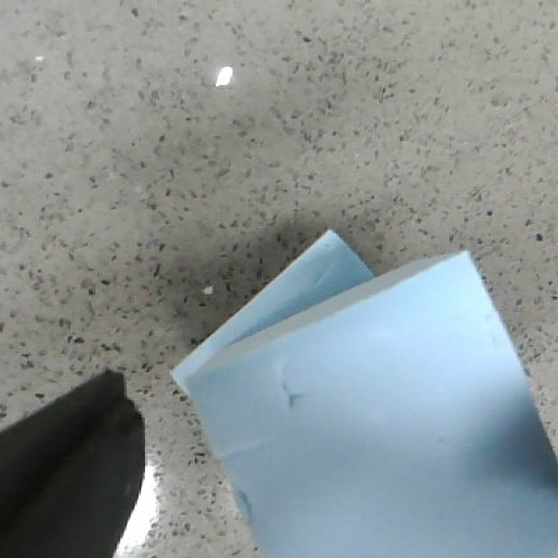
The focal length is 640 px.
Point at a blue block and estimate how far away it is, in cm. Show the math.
Position in the image: (373, 425)
Endpoints: (247, 516), (526, 386)
Apparent size = sqrt((526 - 247)**2 + (516 - 386)**2) = 308 px
Physical size ~ 5.7 cm
Depth = focal length * physical size / apparent size = 640 * 5.7 / 308 = 11.8 cm
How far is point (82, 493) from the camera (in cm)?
8.0
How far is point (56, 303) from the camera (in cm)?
21.6
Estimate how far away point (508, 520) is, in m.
0.12
